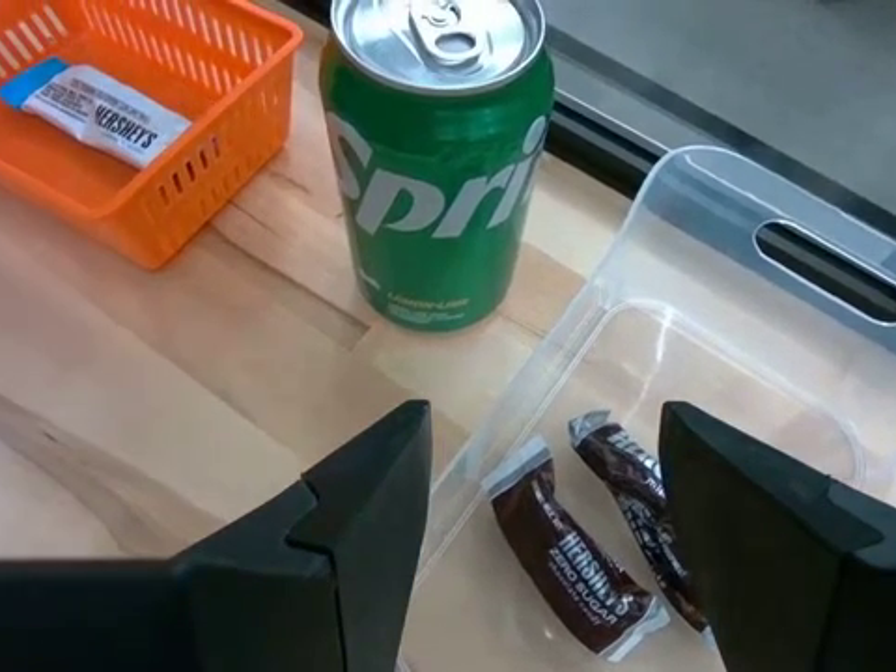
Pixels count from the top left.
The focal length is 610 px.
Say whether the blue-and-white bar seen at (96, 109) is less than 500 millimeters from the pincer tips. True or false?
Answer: True
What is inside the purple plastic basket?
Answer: The basket is orange, not purple, and it holds a Hershey's bar in a white and blue wrapper.
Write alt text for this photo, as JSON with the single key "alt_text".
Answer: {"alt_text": "A black gripper over a clear plastic bin holding two brown-wrapped candies, with a soda can and a plastic basket nearby on a wooden surface."}
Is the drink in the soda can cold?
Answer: I can't tell the drink's temperature from the photo.
